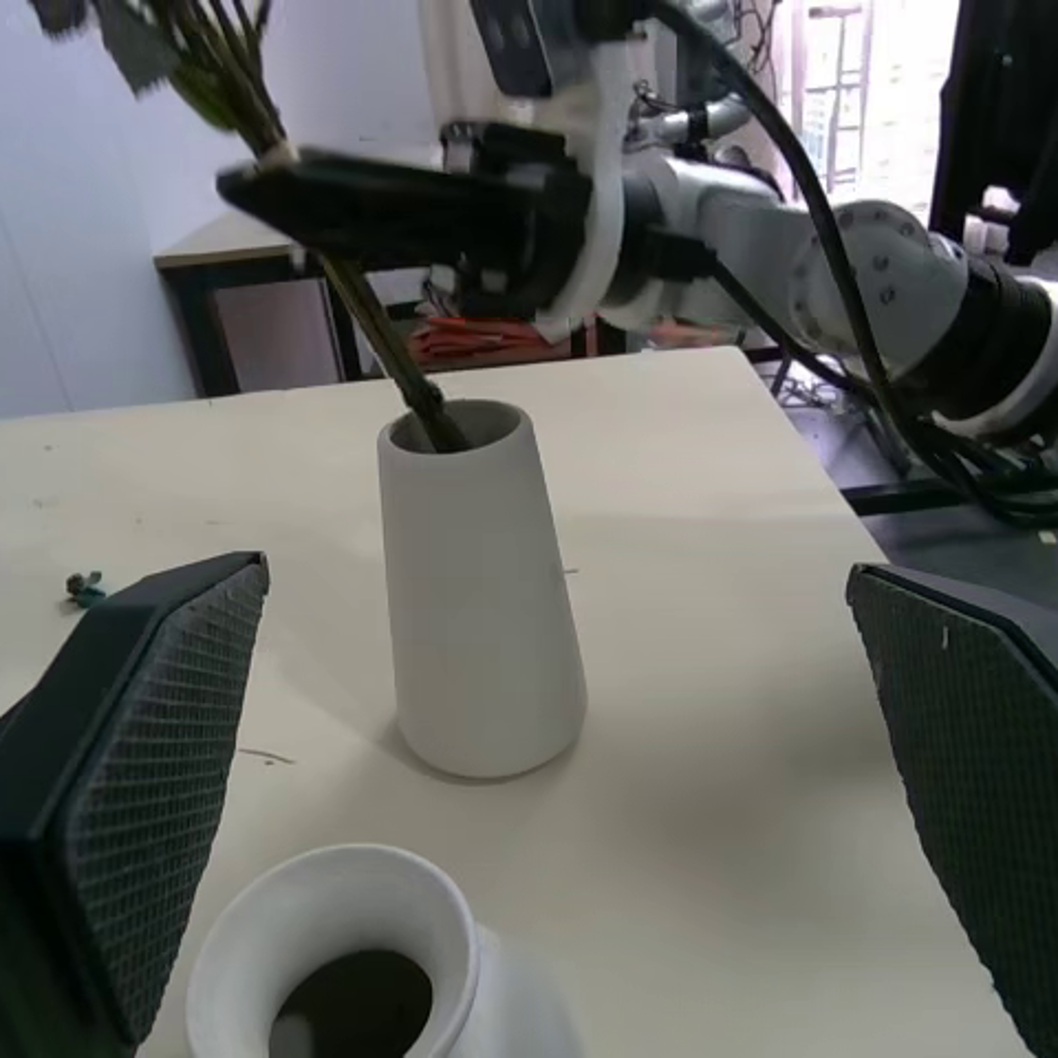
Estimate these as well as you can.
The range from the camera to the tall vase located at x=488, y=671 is 33.9 cm.
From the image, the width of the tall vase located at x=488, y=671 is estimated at 7.0 cm.
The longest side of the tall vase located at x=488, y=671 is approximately 15.1 cm.
